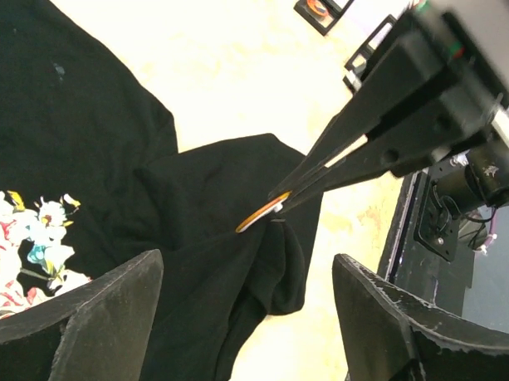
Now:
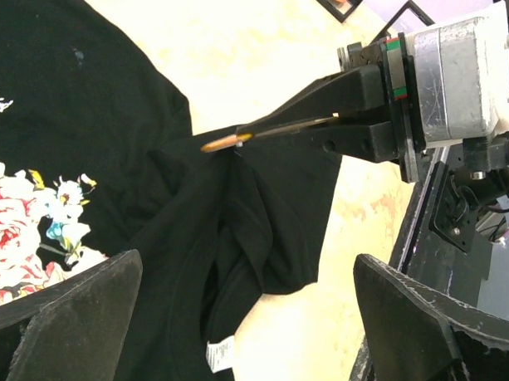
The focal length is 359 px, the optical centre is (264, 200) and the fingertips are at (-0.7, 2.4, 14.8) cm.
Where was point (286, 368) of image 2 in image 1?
out of view
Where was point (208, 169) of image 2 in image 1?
[197, 187]
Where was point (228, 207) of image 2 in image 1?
[220, 226]
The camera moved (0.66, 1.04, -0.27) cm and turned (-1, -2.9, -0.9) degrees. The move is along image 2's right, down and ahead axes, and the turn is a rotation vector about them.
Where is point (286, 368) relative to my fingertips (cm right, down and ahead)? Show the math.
In image 1: out of view, so can't triangulate
Depth ~ 34.0 cm
Right of the camera = (x - centre x) * depth / focal length = (286 - 264) * 34.0 / 359 = 2.1 cm
Down from the camera = (y - centre y) * depth / focal length = (368 - 200) * 34.0 / 359 = 15.9 cm
Offset = (right, down, depth) - fingertips = (2.1, 15.9, 34.0) - (-0.7, 2.4, 14.8) = (2.8, 13.5, 19.2) cm
Between the fingers? no
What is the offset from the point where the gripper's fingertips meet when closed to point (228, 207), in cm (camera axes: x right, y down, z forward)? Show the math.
In image 1: (220, 226)
Lens distortion: small
Corrected for the turn = (220, 226) rotated by (1, 2.9, 0.9) degrees = (238, 219)
Parallax in y = 219 - 207 = 12 px
Pixels from centre = 219 - 200 = 19 px
Depth = (focal length * move down - pixels from centre * move ahead) / parallax = (359 * 1.04 - 19 * (-0.27)) / 12 = (373.36 - (-5.13)) / 12 = 378.49 / 12 = 31.5 cm
Right of the camera = (x - centre x) * depth / focal length = (228 - 264) * 31.5 / 359 = -3.2 cm
Down from the camera = (y - centre y) * depth / focal length = (207 - 200) * 31.5 / 359 = 0.6 cm
Offset = (right, down, depth) - fingertips = (-3.2, 0.6, 31.5) - (-0.7, 2.4, 14.8) = (-2.5, -1.8, 16.7) cm
Between the fingers? no
